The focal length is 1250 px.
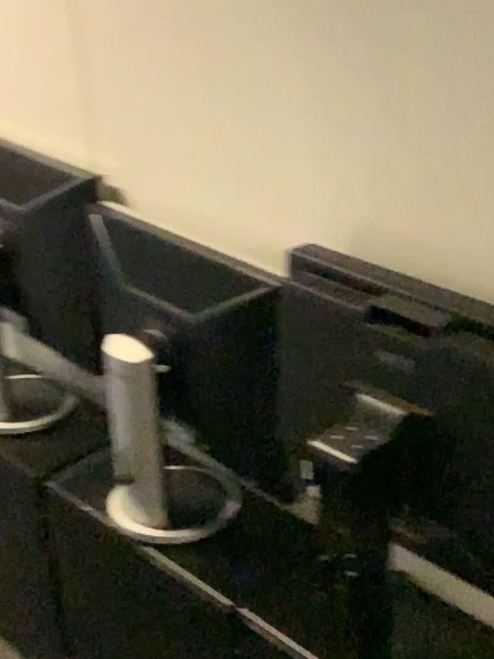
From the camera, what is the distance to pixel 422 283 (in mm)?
1493

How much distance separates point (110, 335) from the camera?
1810 mm

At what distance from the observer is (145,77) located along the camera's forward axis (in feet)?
5.86

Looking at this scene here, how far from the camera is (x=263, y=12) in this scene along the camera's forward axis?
1.55 m

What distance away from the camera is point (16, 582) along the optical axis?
223 centimetres

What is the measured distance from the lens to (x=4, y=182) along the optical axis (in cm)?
207

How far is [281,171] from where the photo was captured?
1641mm

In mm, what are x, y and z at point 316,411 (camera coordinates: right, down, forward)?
(84, 100, 1529)

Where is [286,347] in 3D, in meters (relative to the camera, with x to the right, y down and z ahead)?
(0.05, 0.02, 1.57)

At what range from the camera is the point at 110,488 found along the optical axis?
1.92 metres

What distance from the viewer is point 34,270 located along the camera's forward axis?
79.5 inches

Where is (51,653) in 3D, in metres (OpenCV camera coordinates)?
(-0.35, 0.57, 2.24)
